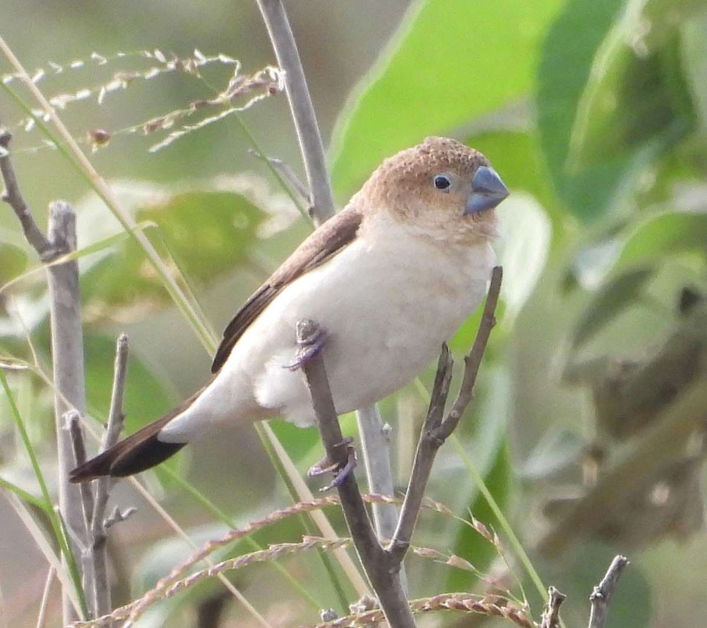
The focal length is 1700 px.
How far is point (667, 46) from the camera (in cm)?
46.2
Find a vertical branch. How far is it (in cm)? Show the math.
Location: (66, 364)
Edge pixels: (60, 200), (72, 618)
Span in pixels = √((72 − 60)² + (618 − 200)²) = 418 px
Real span ≈ 9.0 cm
Depth = focal length × real span ÷ span in pixels = 1700 × 9.0 ÷ 418 = 36.6 cm
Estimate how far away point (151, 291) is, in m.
0.481
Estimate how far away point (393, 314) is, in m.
0.367
